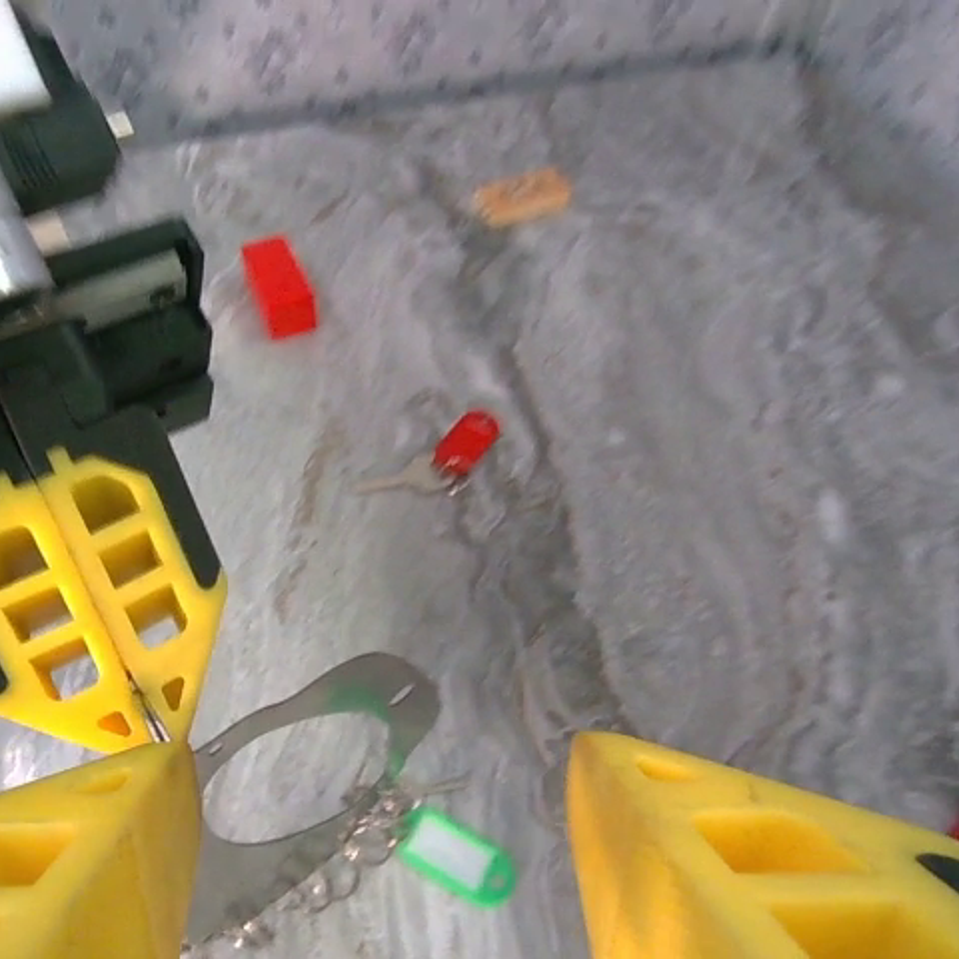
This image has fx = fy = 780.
Which gripper side, right or left, should face away from the red block @ 272,286 for a sideways push, as the camera sees it?
A: right
B: left
Answer: A
Is the left half of the image free of the red block @ 272,286?
A: no
B: yes
Answer: A
A robot must reject the incorrect claim about distance to the camera. Which does it reject: the red block @ 272,286 is nearer or the green key tag @ 452,860 is nearer?
A: the green key tag is nearer
B: the red block is nearer
Answer: B
Rotating the picture 90 degrees counterclockwise, which would sit farther right, the green key tag @ 452,860 or the red block @ 272,286?
A: the red block
B: the green key tag
Answer: B
First claim: the red block @ 272,286 is nearer the camera than the green key tag @ 452,860. Second claim: the green key tag @ 452,860 is nearer the camera than the red block @ 272,286. Which is false, the first claim or the second claim?
A: the first claim
B: the second claim
Answer: A
